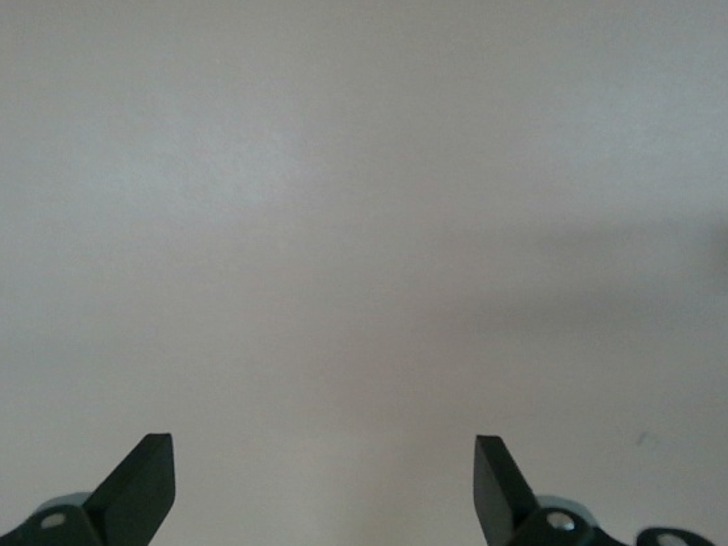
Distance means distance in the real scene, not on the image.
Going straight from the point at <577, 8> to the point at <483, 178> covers 0.21m.
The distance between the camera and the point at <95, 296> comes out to 0.63m.
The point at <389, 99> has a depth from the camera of 0.58m.
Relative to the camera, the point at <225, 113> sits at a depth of 0.59m.
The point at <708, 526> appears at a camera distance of 0.64m.
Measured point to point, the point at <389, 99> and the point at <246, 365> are 0.36m apart.
